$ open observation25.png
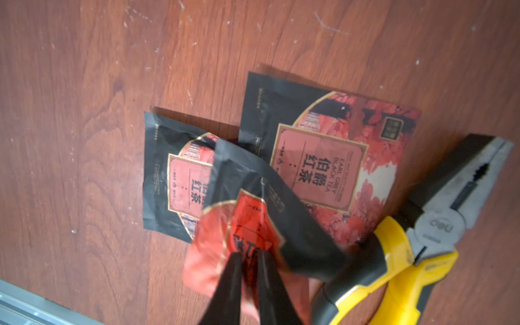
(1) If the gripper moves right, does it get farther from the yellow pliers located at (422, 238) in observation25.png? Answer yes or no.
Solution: No.
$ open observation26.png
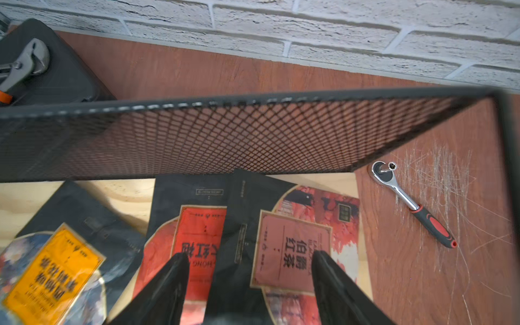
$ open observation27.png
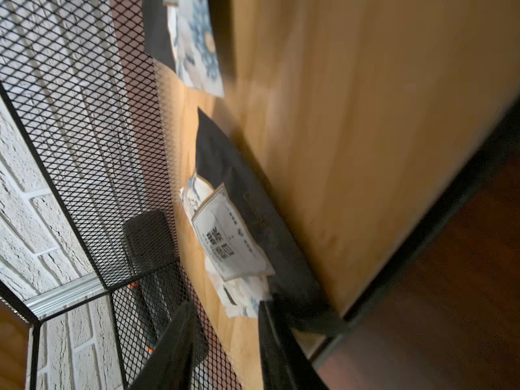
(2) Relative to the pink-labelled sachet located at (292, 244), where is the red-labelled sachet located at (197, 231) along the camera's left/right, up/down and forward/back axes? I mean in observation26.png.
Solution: Left 63mm, up 6mm, forward 5mm.
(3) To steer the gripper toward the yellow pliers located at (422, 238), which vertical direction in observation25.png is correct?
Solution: Up.
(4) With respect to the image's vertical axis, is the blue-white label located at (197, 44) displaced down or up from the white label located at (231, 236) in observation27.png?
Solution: Up.
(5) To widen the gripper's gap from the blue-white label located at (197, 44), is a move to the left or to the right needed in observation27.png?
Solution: Right.
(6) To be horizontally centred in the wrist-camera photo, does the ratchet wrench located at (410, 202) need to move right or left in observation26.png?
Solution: Left.
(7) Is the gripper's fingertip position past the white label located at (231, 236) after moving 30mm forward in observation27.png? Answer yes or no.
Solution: Yes.
